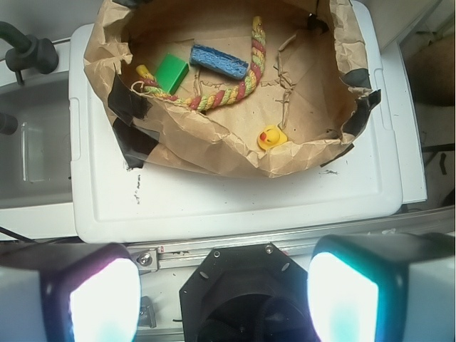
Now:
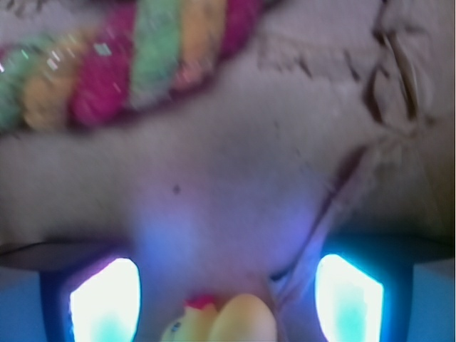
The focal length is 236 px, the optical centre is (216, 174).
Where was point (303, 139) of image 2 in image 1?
[273, 95]
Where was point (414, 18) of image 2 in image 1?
[284, 70]
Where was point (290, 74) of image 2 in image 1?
[267, 86]
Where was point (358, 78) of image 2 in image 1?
[278, 83]
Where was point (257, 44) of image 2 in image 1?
[260, 83]
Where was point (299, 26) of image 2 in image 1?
[265, 78]
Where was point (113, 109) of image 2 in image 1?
[242, 96]
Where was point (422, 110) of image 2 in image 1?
[292, 83]
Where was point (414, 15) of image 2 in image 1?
[284, 70]
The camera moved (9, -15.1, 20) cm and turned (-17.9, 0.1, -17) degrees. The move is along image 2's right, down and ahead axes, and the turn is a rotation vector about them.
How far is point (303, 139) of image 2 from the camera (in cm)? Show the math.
In image 1: (273, 95)
Lens distortion: small
Corrected for the turn = (273, 95) rotated by (17.9, -0.1, 17) degrees = (318, 27)
Shift in y = 27 - 139 = -112 px
Pixels from centre = 27 - 174 = -147 px
Depth = (focal length × move down - pixels from centre × move ahead) / shift = (236 × (-15.1) - (-147) × 20) / (-112) = (-3563.6 - (-2940)) / (-112) = -623.6 / (-112) = 5.6 cm
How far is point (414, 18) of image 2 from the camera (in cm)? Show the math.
In image 1: (284, 70)
Lens distortion: too large to triangulate
Estimated depth ≈ 4.4 cm
